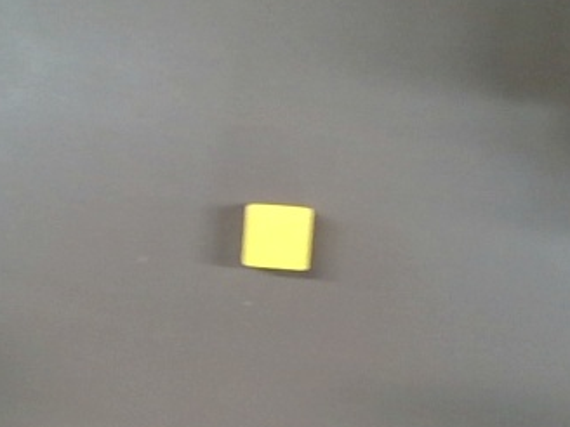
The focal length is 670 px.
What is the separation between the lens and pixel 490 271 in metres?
0.591

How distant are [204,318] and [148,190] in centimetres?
12.2

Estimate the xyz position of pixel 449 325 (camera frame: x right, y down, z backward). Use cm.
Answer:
(13.9, 9.7, -59.2)

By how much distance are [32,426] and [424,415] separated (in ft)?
1.164

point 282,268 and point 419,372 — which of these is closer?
point 282,268

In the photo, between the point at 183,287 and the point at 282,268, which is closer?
the point at 282,268

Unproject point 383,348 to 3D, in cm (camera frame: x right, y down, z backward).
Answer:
(8.4, 11.7, -59.0)

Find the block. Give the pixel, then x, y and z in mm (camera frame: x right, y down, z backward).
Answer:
(277, 235), at (-8, 18, -544)

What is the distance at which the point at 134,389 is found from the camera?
58.3 centimetres

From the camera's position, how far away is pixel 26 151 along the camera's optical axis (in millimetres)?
572

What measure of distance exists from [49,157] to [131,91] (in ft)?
0.299

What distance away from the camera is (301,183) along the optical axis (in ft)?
1.913

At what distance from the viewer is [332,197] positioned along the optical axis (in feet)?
1.918

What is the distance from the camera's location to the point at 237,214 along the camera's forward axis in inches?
22.92

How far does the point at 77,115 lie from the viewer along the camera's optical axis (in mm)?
573

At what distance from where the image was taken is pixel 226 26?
0.576m

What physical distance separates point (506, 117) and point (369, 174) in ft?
0.388

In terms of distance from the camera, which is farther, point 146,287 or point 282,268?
point 146,287
